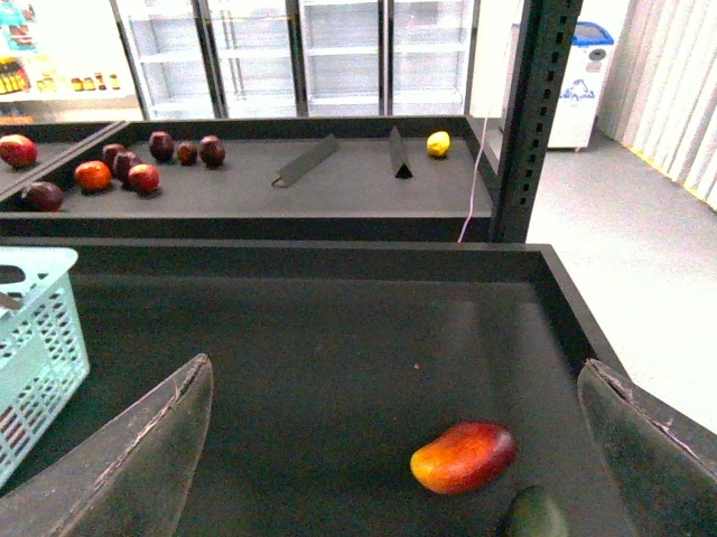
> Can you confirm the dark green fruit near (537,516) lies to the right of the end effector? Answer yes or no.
Yes.
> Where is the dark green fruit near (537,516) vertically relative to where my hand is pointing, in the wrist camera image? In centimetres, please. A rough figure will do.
down 33
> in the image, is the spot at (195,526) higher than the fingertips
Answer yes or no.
No.
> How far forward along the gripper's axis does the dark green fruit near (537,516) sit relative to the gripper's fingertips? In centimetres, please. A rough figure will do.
17
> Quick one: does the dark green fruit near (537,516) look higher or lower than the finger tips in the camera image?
Lower.
